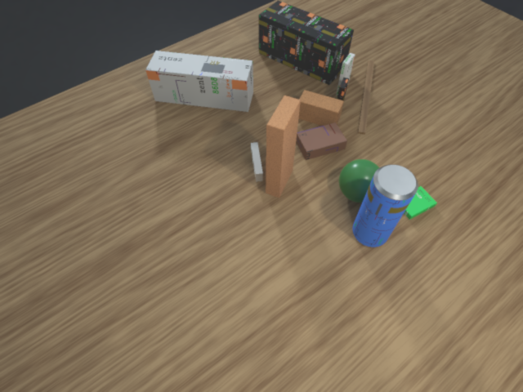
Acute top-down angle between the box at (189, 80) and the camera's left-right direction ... 10°
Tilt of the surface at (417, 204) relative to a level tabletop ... 0°
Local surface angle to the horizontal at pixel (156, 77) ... 90°
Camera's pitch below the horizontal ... 56°
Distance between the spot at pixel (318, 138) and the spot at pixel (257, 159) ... 11 cm
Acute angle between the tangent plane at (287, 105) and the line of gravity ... 90°
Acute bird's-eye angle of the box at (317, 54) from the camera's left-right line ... 36°
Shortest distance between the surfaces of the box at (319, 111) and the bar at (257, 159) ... 11 cm
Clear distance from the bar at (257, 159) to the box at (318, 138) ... 7 cm
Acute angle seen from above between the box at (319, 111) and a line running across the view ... 23°
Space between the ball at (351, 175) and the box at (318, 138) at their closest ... 6 cm
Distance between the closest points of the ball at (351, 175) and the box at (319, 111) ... 11 cm
